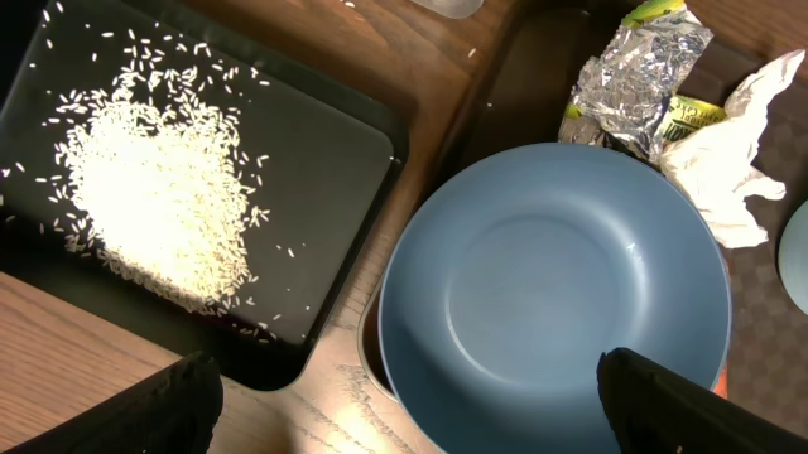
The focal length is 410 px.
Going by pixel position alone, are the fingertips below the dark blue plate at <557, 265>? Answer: Yes.
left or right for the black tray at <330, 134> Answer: Left.
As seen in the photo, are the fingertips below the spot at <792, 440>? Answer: No.
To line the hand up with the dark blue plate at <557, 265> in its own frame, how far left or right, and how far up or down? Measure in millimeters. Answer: Right: 102 millimeters, down: 72 millimeters.
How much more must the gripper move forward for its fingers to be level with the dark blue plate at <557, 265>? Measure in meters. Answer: 0.167 meters.
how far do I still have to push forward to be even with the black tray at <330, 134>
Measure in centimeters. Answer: 20.0 centimeters.
